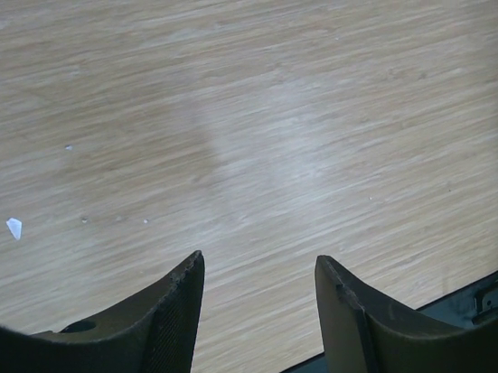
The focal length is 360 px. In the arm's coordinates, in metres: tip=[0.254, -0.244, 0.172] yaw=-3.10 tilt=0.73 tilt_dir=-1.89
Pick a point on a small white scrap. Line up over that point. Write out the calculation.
Small white scrap: pixel (14, 225)
Spot straight below the gripper: (205, 203)
Error right in the picture ~ -0.141 m
Error up in the picture ~ -0.010 m
Picture right, in the arm's axes = (cos(yaw), sin(yaw)) = (cos(-3.10), sin(-3.10)) = (-0.999, -0.042)
Picture up, in the arm's axes = (-sin(yaw), cos(yaw)) = (0.042, -0.999)
Move = error right * picture right + error up * picture up = -0.141 * (-0.999, -0.042) + (-0.010) * (0.042, -0.999) = (0.140, 0.016) m
Target = tip + move = (0.254, -0.244) + (0.140, 0.016) = (0.394, -0.228) m
Length of the move = sqrt(0.140**2 + 0.016**2) = 0.141 m
Lined up before moving (within 0.02 m)? 0.141 >= 0.02, so no
